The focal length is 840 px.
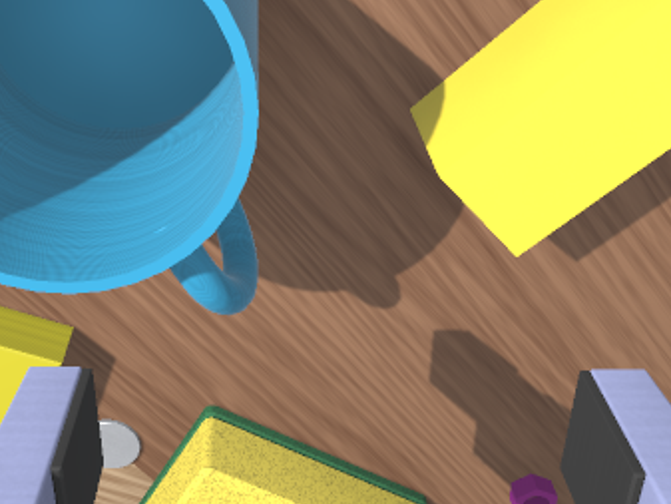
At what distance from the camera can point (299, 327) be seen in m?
0.308

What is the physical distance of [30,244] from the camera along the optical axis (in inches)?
7.58

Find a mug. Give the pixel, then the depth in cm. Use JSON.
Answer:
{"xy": [60, 76], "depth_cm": 24.7}

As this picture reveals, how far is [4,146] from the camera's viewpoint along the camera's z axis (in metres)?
0.220

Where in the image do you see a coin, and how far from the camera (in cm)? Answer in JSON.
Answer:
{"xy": [118, 443], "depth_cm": 32.8}

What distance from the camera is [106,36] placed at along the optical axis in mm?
242

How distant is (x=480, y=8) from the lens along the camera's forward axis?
253mm

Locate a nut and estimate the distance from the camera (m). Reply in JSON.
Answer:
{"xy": [528, 503], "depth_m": 0.359}

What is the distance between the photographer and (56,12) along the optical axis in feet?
0.777

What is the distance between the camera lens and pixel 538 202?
234 mm

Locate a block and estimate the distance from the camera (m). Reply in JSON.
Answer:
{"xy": [588, 90], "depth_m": 0.218}
